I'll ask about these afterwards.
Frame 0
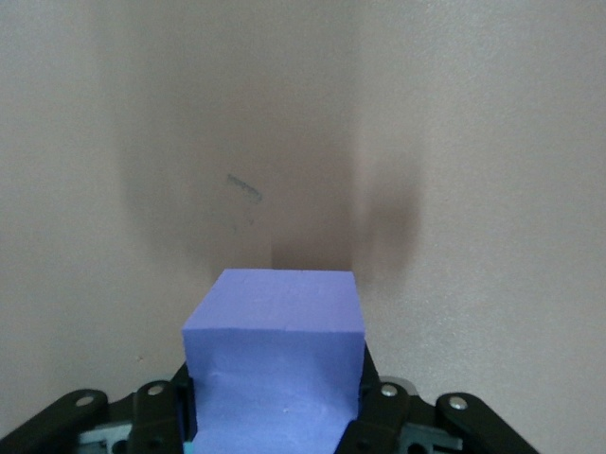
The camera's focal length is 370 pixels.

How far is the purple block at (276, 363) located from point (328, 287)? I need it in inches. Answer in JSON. {"result_in": 1.6}
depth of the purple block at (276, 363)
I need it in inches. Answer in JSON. {"result_in": 4.6}
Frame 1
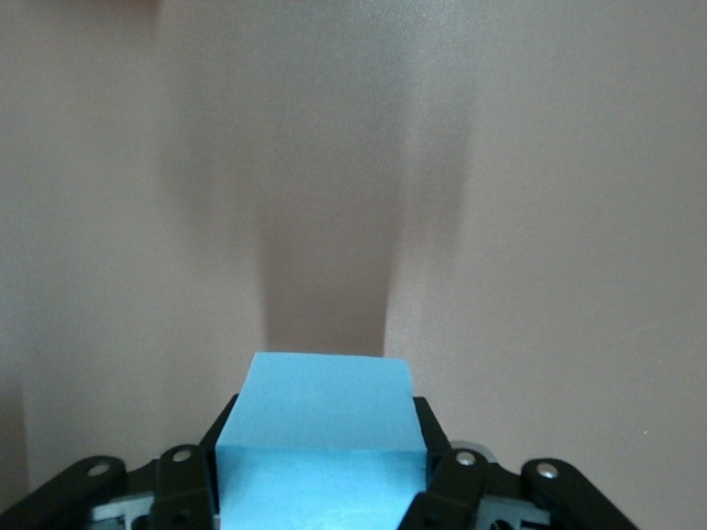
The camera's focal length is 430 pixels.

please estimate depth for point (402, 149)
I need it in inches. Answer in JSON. {"result_in": 8.1}
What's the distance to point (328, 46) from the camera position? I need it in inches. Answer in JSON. {"result_in": 7.7}
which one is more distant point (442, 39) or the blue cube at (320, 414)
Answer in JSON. {"result": "point (442, 39)"}
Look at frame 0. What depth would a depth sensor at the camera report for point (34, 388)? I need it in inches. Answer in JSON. {"result_in": 9.0}
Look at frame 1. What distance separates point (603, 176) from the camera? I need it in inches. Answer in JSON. {"result_in": 8.1}
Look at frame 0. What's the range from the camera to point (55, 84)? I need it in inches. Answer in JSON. {"result_in": 7.3}
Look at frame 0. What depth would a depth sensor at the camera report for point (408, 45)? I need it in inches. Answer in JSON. {"result_in": 6.1}
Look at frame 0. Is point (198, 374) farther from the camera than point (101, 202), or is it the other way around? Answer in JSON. {"result": "point (101, 202)"}
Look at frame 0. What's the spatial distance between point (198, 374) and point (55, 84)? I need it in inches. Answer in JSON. {"result_in": 6.5}
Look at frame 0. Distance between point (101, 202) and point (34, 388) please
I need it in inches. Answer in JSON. {"result_in": 5.3}
